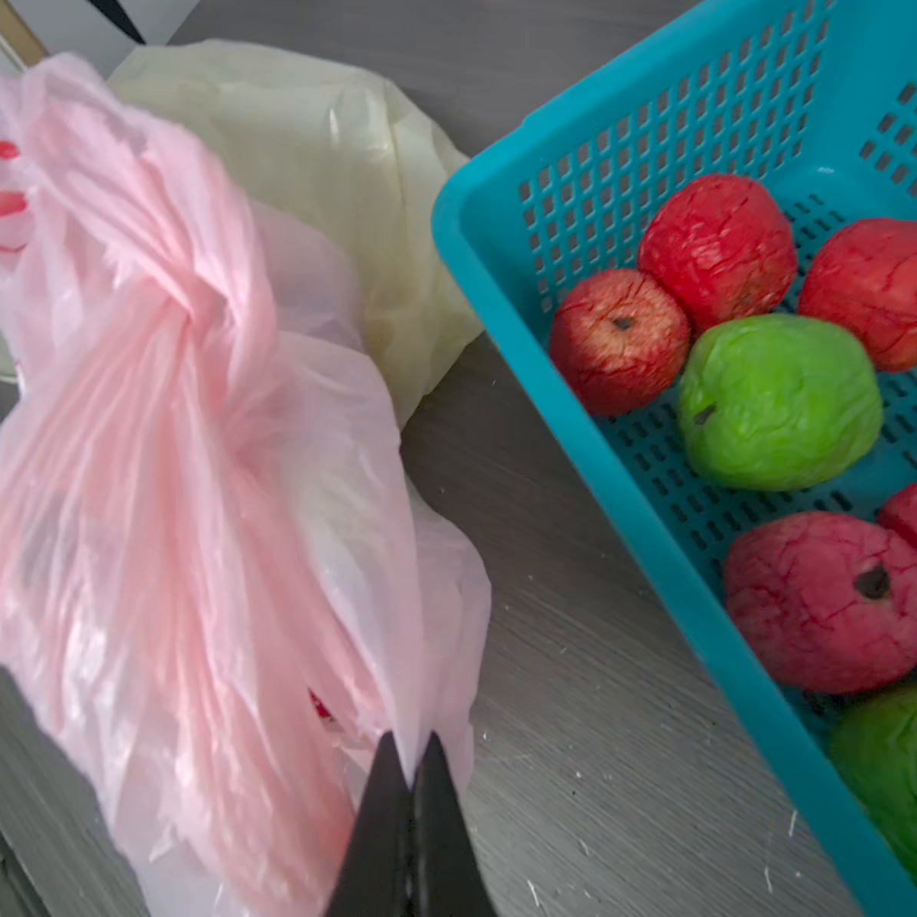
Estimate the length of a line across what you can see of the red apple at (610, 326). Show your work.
Actual size ~ 6.3 cm
Opposite edges: (580, 283), (659, 394)
Apparent size = sqrt((659 - 580)**2 + (394 - 283)**2) = 136 px
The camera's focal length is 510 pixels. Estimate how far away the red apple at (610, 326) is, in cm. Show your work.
Distance = focal length * actual size / apparent size = 510 * 6.3 / 136 = 23.6 cm
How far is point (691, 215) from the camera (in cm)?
24.0
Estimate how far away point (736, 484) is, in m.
0.219
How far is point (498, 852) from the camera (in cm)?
6.5
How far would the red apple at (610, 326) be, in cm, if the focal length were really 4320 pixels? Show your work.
Distance = focal length * actual size / apparent size = 4320 * 6.3 / 136 = 200.1 cm
